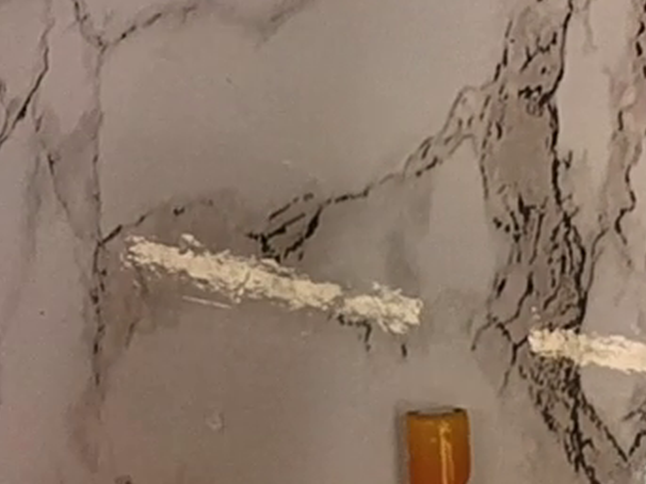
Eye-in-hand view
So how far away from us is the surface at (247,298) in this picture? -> 4.3 in
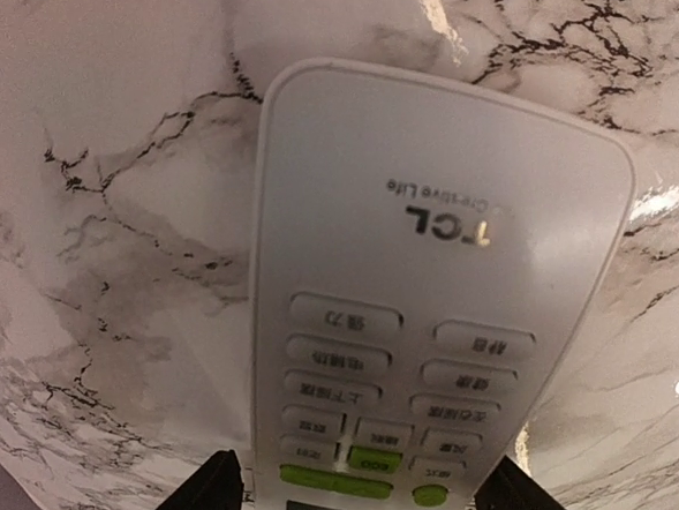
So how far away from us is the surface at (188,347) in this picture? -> 3.5 in
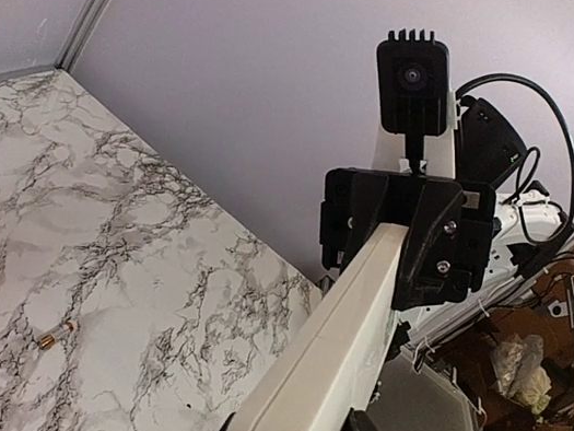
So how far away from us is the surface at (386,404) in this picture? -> 23.3 in
